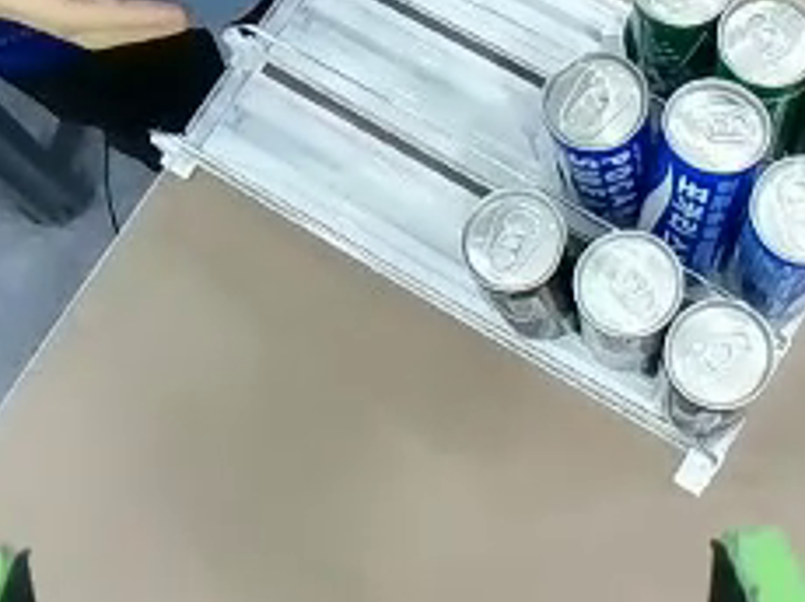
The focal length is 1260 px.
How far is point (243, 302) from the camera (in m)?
0.745
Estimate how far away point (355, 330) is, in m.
0.727
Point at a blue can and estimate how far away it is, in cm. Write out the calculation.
Pixel: (593, 99)
Opposite edges: (559, 148), (653, 134)
Size in pixels = √((653 - 559)² + (148 - 134)²) = 95 px
Actual size ≈ 4.5 cm
Depth = focal length · actual size / size in pixels = 1260 · 4.5 / 95 = 59.7 cm
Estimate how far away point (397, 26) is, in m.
0.774
